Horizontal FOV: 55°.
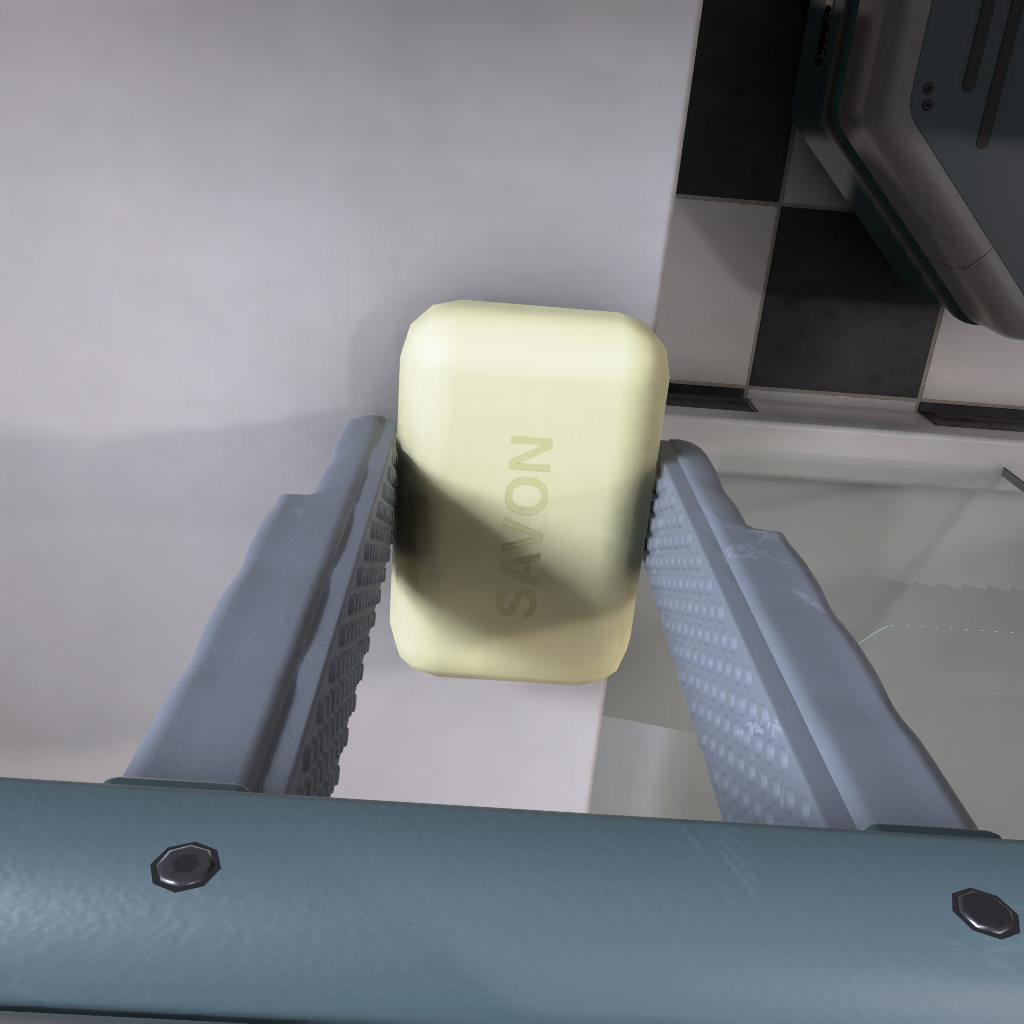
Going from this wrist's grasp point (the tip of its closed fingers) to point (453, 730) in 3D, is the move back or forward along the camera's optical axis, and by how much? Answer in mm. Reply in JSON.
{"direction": "forward", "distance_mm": 33}

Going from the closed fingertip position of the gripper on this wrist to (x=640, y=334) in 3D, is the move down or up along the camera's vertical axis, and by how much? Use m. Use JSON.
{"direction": "up", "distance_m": 0.026}

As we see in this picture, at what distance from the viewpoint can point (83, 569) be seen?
0.222 metres

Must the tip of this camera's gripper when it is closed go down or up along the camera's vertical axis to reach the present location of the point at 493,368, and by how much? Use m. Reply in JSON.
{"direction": "up", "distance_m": 0.019}

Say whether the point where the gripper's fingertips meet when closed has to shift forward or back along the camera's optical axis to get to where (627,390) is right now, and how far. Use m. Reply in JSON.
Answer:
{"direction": "back", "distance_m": 0.029}

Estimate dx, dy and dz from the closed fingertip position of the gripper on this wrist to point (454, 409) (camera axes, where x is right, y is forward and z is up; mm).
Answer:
(-13, -29, 12)

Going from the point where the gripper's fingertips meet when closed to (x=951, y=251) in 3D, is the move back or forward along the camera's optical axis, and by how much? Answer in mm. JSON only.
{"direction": "forward", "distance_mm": 604}

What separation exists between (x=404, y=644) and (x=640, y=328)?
0.262 ft

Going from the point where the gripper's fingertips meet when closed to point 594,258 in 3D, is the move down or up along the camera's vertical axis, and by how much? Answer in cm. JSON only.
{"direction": "up", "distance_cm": 4.4}

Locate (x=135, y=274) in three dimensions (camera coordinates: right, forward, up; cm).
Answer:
(-7.6, 19.6, 4.8)

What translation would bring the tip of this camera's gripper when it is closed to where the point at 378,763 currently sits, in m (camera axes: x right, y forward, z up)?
(-0.036, 0.037, -0.070)

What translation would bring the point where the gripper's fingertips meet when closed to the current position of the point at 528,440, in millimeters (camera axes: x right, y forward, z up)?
(1, -27, 7)

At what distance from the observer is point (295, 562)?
13.7 centimetres

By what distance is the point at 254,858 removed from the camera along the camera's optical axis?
0.233ft

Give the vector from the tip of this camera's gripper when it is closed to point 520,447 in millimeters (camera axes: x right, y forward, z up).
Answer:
(-1, -26, 5)

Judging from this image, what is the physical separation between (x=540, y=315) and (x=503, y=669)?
0.239ft

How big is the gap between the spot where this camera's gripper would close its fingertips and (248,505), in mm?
61

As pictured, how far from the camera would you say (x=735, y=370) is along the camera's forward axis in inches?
43.43

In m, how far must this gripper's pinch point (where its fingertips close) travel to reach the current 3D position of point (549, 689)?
0.058

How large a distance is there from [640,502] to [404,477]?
0.046 m
